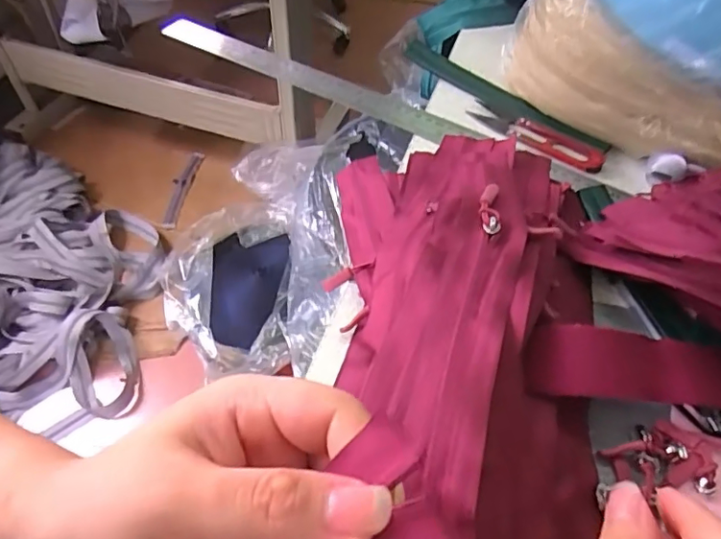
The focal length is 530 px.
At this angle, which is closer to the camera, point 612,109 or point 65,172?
point 612,109

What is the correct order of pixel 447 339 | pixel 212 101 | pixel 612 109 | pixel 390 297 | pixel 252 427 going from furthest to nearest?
pixel 212 101 → pixel 612 109 → pixel 390 297 → pixel 447 339 → pixel 252 427

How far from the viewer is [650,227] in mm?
366

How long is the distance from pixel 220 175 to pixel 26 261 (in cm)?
44.7

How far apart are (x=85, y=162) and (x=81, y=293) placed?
41.2 centimetres

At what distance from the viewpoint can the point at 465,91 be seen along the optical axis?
48.8cm

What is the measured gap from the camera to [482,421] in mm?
255

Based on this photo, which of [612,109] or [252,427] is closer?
[252,427]

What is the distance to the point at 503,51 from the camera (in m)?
0.500

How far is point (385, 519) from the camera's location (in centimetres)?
15.3

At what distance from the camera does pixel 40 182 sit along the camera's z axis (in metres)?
1.170

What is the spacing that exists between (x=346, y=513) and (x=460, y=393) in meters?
0.118

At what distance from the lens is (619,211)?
38.3cm

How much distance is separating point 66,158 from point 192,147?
12.39 inches

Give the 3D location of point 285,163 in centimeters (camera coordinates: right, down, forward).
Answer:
(-15.2, -21.6, 109.7)

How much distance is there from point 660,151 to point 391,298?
26.1cm

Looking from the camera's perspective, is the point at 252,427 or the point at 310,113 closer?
the point at 252,427

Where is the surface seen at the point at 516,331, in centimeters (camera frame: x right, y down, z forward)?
(8.3, 3.3, 28.1)

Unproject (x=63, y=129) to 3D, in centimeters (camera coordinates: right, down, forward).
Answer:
(-72.5, -34.2, 132.9)

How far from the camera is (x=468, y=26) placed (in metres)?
0.548

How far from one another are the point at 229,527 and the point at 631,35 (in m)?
0.384

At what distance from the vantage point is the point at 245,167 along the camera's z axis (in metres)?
1.130

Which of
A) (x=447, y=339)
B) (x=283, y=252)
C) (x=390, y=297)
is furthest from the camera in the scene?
(x=283, y=252)
